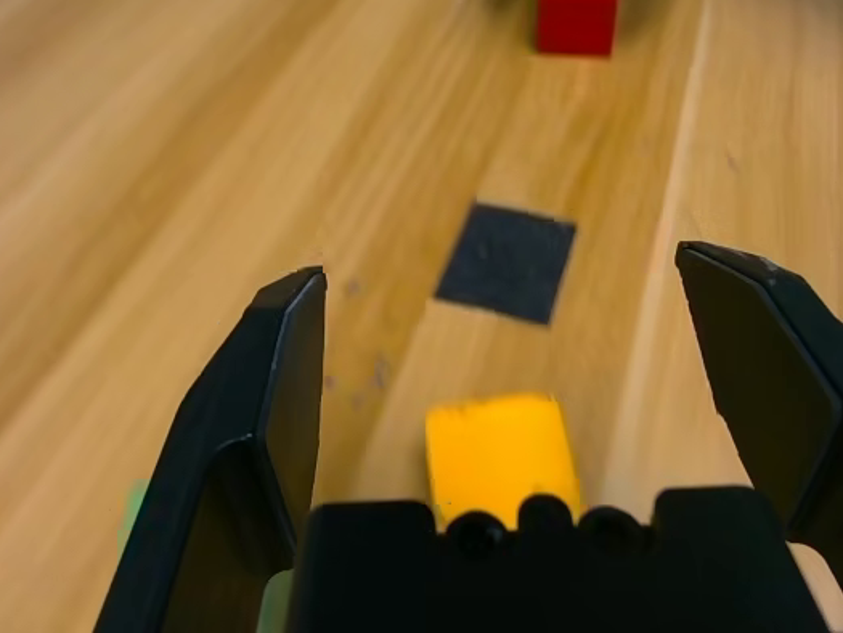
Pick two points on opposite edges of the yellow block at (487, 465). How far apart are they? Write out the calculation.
True span: about 4.0 cm
Endpoints: (429, 475), (570, 452)
Span in pixels = sqrt((570 - 429)^2 + (475 - 452)^2) = 143 px
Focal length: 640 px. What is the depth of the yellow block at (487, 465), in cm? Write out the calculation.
Distance from the camera = focal length * true span / span in pixels = 640 * 4.0 / 143 = 17.9 cm
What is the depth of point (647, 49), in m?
0.34
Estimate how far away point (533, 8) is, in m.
0.38
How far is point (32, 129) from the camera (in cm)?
34.5
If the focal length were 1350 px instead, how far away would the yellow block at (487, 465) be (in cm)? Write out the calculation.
Distance from the camera = focal length * true span / span in pixels = 1350 * 4.0 / 143 = 37.8 cm
